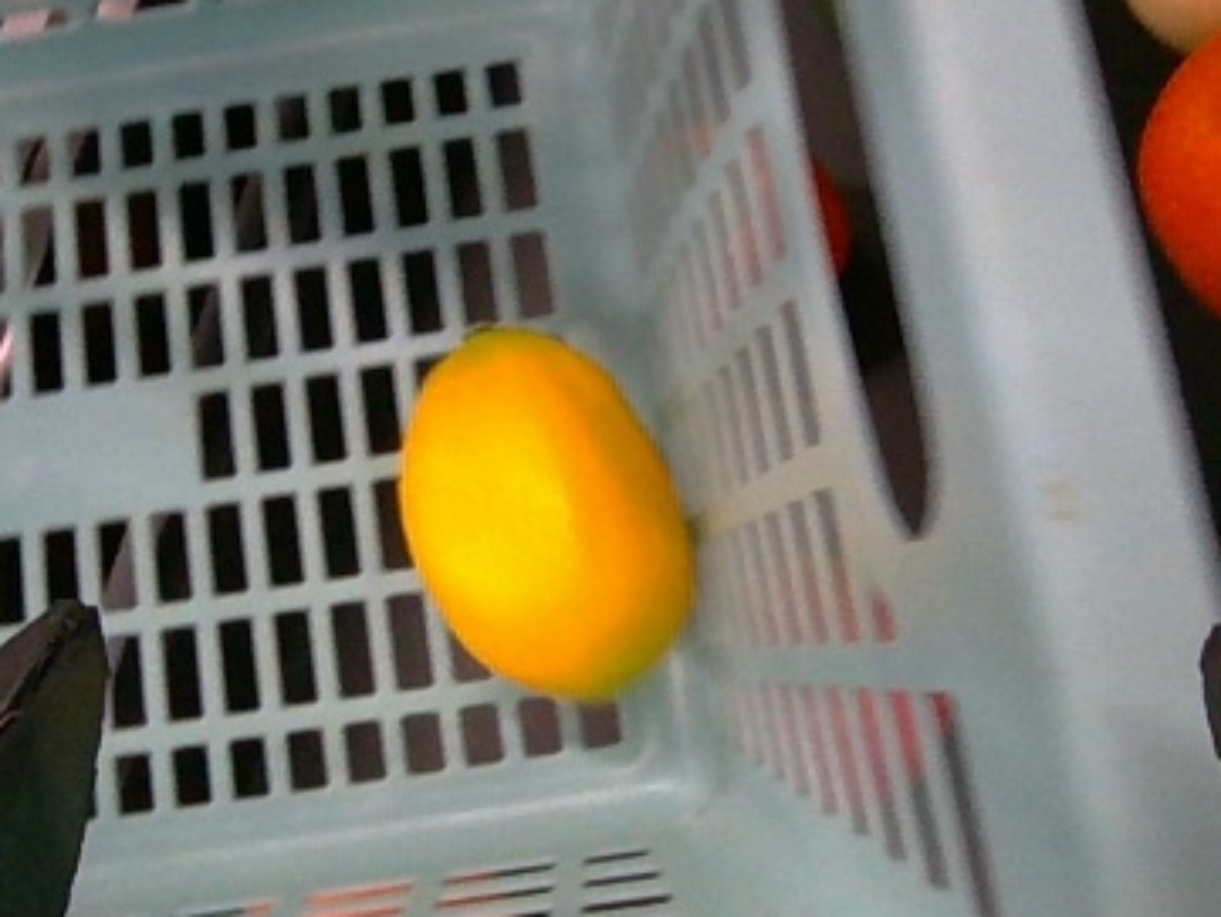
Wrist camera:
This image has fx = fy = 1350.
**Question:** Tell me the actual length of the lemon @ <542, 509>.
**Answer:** Along its longest axis, the lemon @ <542, 509> measures 8.4 centimetres.

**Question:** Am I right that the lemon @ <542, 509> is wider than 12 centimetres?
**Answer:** no

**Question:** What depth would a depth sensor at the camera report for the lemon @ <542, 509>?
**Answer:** The distance from the camera to the lemon @ <542, 509> comes out to 28.2 centimetres.

